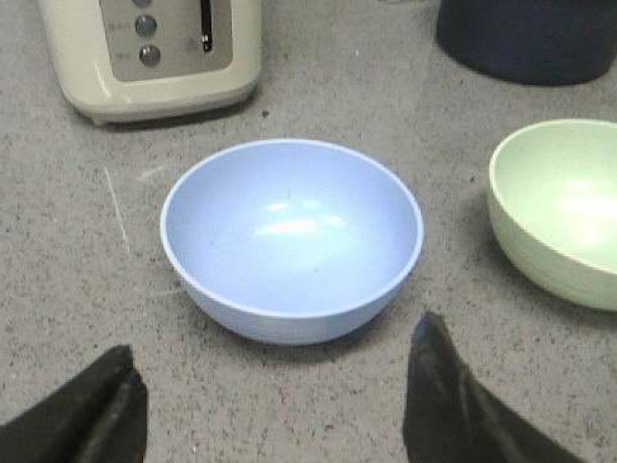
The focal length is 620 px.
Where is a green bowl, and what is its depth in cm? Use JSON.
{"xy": [589, 197], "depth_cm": 38.1}
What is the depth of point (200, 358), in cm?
32.3
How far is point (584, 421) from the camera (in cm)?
30.1
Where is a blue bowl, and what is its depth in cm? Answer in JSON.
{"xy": [292, 237], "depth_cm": 37.1}
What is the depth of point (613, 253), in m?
0.375
